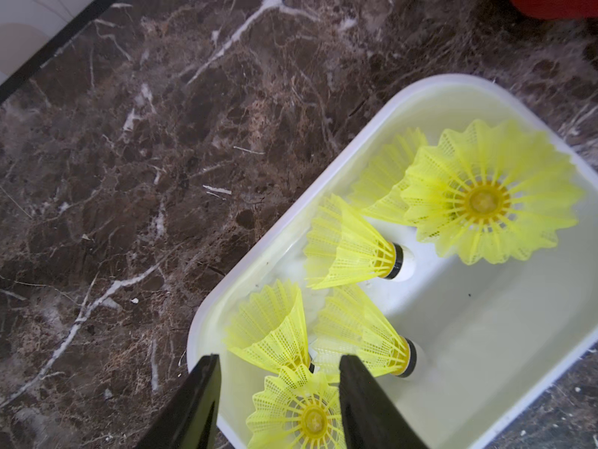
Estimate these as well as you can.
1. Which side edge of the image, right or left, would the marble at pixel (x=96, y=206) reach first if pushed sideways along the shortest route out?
Left
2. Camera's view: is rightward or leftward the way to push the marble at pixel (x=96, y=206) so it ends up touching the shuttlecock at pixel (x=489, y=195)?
Rightward
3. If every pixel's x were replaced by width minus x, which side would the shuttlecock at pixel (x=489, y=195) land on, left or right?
Left
